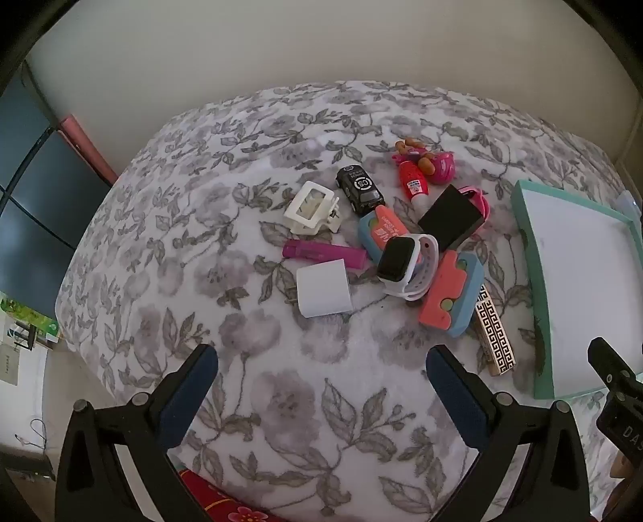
1. Camera distance of point column 347, row 359? In m, please. No need to be exact. Use a full sentence.
In this image, the depth of point column 347, row 359 is roughly 0.19 m.
2. distance camera point column 453, row 410
In m, please. No need to be exact. Use a full sentence.
Point column 453, row 410 lies at roughly 0.08 m from the camera.
3. Estimate the distance between the camera and point column 162, row 227. In m, please. No need to be exact. Use a full sentence.
Point column 162, row 227 sits 0.31 m from the camera.
4. What depth does the camera see point column 127, row 207 at? In m, please. No need to be exact. Use a full sentence.
The depth of point column 127, row 207 is 0.38 m.
5. Tell me the distance from the viewpoint to point column 456, row 264. In m, please. No need to be exact. Use a full sentence.
In this image, the depth of point column 456, row 264 is roughly 0.18 m.
6. Which is nearest the camera out of point column 382, row 415 and point column 287, row 141? Use a full sentence.
Of point column 382, row 415 and point column 287, row 141, the camera is closer to point column 382, row 415.
